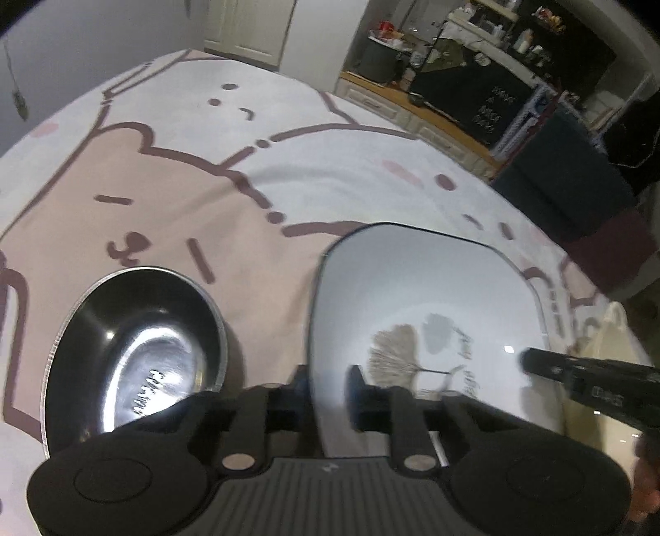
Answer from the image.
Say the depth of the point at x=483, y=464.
approx. 5.5 cm
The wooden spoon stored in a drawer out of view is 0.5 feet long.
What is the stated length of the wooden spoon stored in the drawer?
The wooden spoon is stated to be 0.5 feet long.
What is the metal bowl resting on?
A tablecloth with a cartoon print
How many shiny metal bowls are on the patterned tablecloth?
There is one shiny metal bowl on the tablecloth.
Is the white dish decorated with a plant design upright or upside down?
The white dish is upright.
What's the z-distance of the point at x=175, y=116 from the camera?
approx. 25.6 cm
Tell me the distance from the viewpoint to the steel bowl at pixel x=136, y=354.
approx. 14.9 cm
